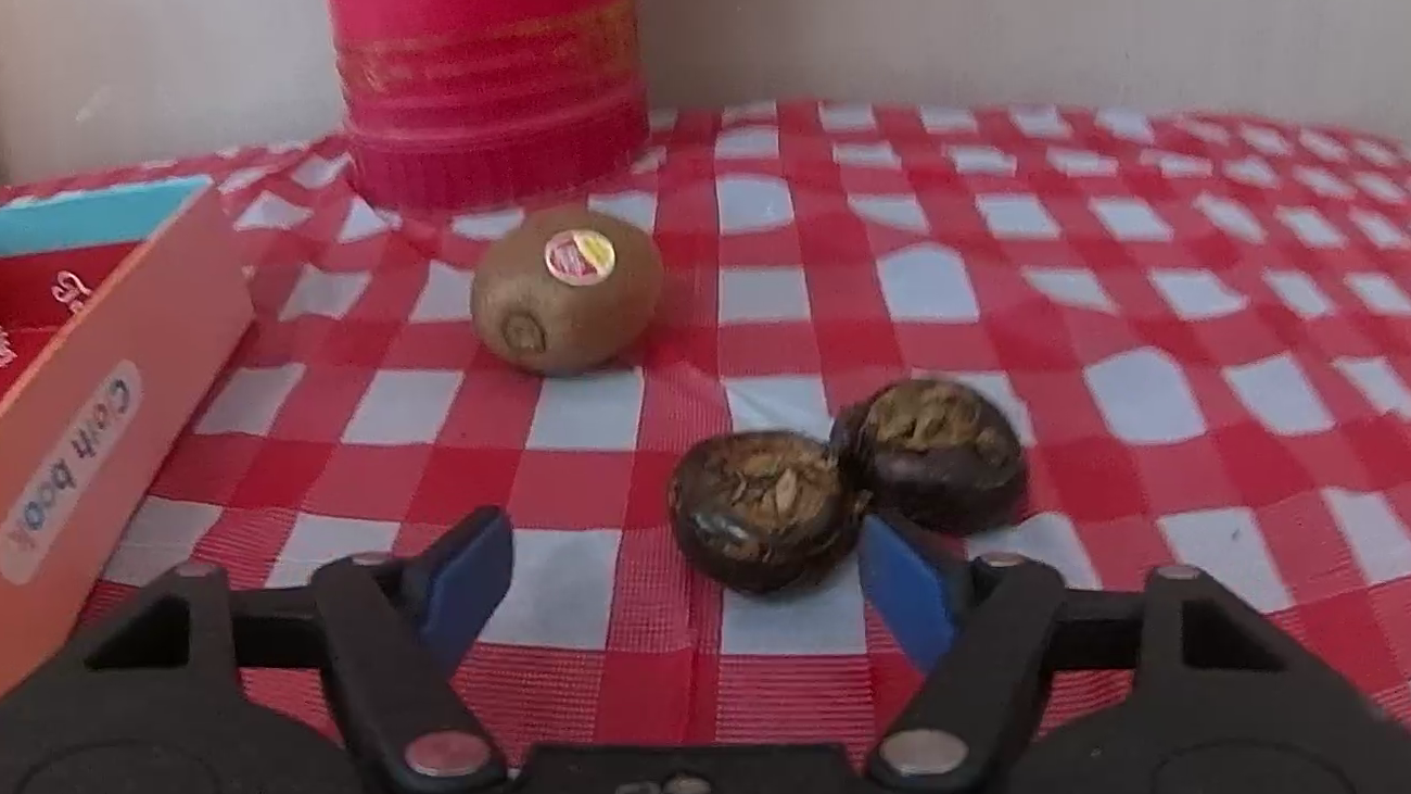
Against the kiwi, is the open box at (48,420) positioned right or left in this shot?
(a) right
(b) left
b
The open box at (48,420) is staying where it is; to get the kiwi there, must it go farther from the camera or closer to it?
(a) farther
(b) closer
b
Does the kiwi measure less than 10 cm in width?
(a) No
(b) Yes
b
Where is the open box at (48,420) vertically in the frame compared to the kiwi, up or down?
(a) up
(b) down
b
